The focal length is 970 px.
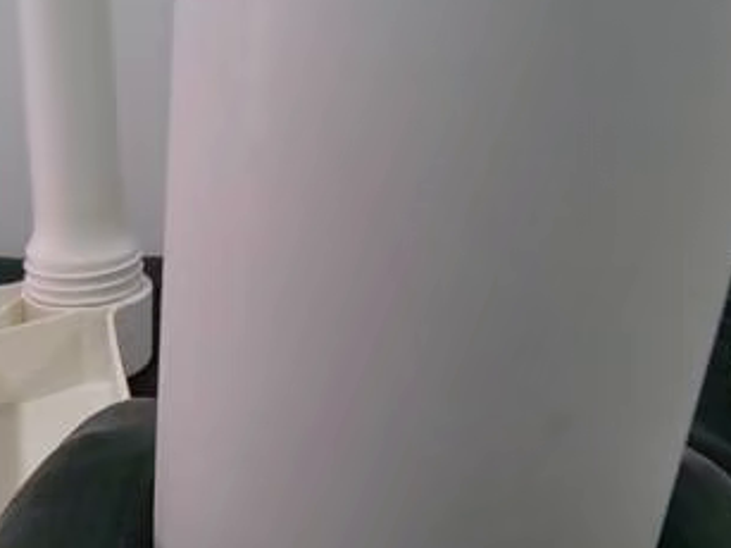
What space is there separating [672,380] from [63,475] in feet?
0.14

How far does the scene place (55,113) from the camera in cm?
35.8

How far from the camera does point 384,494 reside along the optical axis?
5.4cm

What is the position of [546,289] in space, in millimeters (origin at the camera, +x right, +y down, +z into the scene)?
(10, 1, 54)

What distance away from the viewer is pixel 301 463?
0.05 meters

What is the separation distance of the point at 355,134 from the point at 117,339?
1.070ft

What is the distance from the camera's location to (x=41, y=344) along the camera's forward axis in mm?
347

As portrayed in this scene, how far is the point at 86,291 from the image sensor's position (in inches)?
14.22

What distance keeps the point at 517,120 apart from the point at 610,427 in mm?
18

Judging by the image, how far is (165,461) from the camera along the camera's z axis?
61mm

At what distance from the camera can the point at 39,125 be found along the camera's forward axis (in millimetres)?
361

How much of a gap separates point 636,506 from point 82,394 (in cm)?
30.6

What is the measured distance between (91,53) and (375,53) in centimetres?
32.9

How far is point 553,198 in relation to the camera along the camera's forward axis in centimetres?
5.4

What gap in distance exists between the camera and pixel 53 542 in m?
0.06

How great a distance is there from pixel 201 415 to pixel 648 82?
3.2cm

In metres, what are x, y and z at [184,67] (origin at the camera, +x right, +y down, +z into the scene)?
(-0.011, -0.012, 0.059)

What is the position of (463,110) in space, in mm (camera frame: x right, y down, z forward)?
(5, -9, 54)
